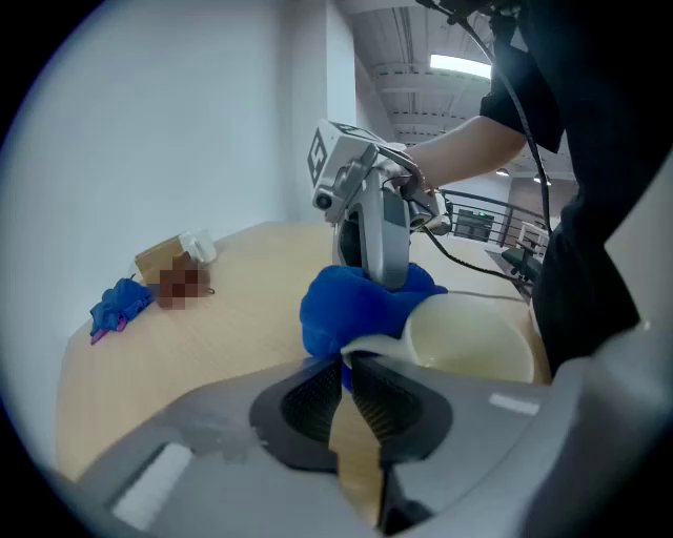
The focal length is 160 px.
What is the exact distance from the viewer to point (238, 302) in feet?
0.825

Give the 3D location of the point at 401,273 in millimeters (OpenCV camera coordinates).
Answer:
(39, 2, 96)

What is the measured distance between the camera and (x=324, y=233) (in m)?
0.573

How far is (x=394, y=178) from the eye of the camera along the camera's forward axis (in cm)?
12.9

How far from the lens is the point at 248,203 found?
27.41 inches

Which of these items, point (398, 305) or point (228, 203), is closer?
point (398, 305)

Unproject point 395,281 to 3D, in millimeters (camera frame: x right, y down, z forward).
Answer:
(35, 6, 94)

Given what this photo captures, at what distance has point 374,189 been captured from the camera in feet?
0.357

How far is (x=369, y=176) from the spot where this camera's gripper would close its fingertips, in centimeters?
13.3

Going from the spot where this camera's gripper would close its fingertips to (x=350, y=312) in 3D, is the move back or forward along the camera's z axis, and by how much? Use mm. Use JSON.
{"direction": "back", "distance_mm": 23}

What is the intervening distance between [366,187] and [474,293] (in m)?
0.309

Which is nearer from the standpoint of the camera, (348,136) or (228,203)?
(348,136)

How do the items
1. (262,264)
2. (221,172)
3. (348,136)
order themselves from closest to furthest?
(348,136) < (262,264) < (221,172)

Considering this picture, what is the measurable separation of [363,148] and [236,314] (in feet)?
0.915

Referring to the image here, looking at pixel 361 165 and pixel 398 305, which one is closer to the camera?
pixel 398 305

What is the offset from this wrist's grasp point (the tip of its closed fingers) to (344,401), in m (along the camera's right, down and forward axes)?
(-0.003, 0.072, 0.017)

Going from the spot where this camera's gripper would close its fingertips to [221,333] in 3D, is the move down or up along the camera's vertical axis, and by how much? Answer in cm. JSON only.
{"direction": "down", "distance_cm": 3.7}

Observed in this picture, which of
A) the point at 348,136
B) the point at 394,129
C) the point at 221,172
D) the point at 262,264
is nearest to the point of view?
the point at 348,136

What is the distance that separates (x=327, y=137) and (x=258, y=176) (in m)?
0.798

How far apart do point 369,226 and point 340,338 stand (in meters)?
0.076

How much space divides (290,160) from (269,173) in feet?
0.740

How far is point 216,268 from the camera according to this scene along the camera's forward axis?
0.361 metres

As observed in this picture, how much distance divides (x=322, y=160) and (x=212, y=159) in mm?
693

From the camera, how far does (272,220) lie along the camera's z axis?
2.856ft

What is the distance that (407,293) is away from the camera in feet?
0.313

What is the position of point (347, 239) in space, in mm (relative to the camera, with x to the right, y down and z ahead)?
(9, -32, 156)

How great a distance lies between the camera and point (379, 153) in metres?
0.114
